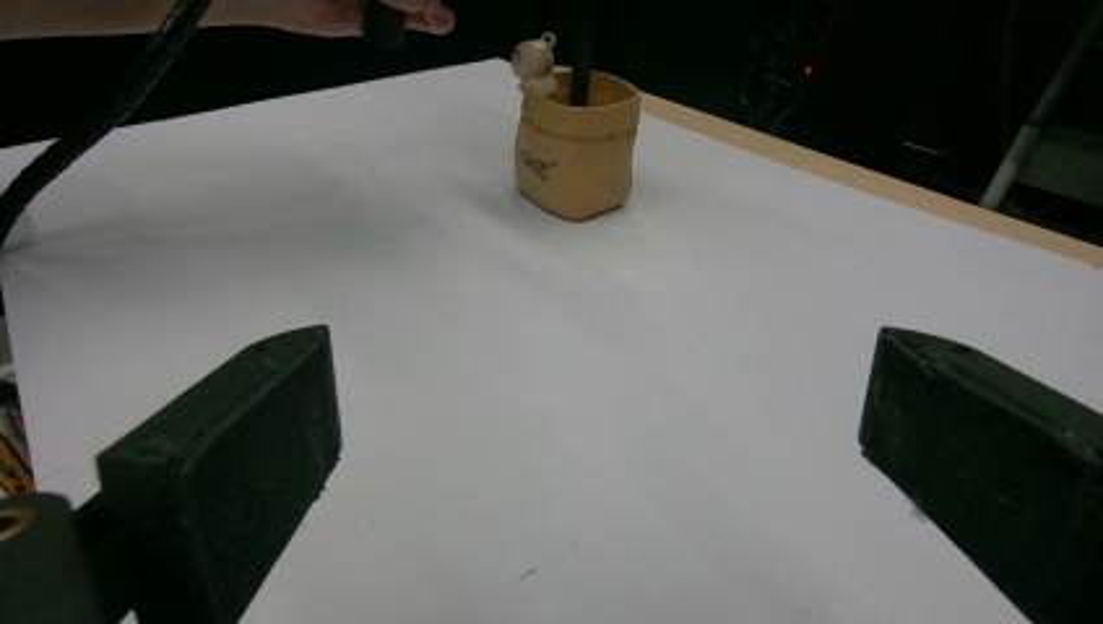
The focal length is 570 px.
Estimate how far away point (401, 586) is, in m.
0.18
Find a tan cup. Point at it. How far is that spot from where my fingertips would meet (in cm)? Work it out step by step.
Where the fingertips would meet: at (595, 344), depth ~ 11.2 cm
Tan cup: at (576, 139), depth ~ 34.2 cm
Ahead = object depth - fingertip depth = 34.2 - 11.2 = 23.0 cm
Right of the fingertips ~ 0.7 cm
Down from the fingertips ~ -11.1 cm
Distance = sqrt(ahead**2 + right**2 + down**2) = sqrt(23.0**2 + 0.7**2 + (-11.1)**2) = 25.5 cm
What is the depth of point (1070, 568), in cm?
6.1
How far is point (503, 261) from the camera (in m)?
0.34
